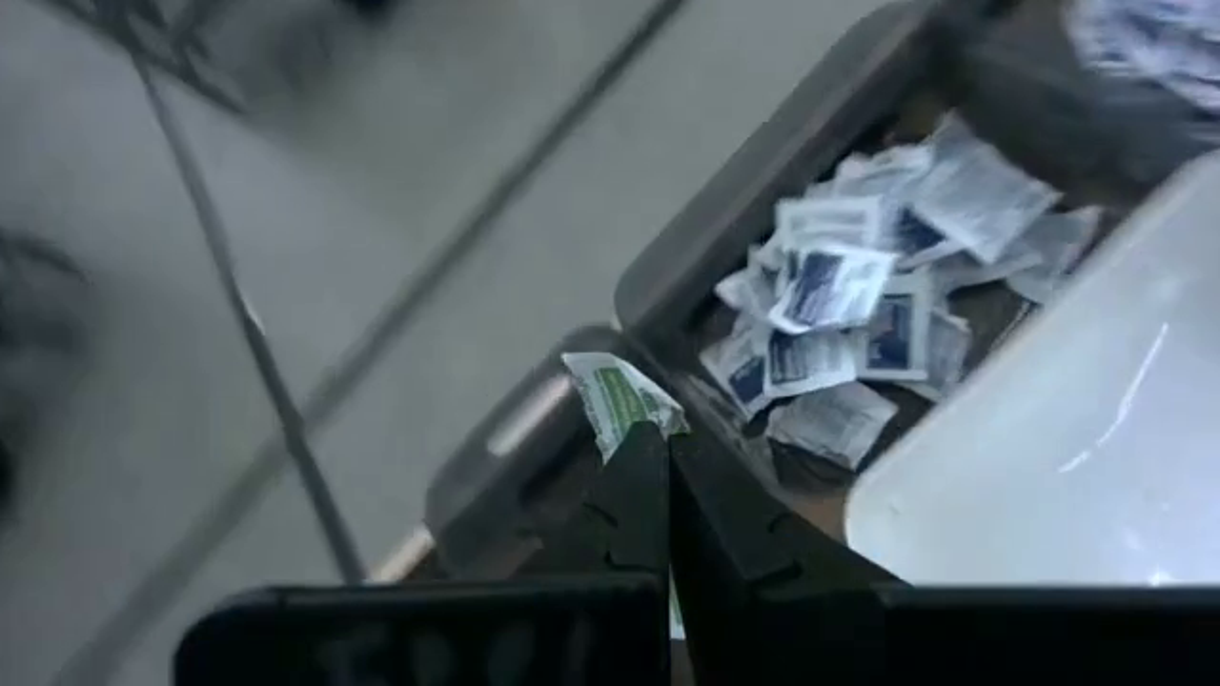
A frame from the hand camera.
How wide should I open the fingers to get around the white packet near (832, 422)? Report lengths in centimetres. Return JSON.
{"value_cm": 4.4}

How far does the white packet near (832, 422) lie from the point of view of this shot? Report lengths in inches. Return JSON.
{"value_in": 11.8}

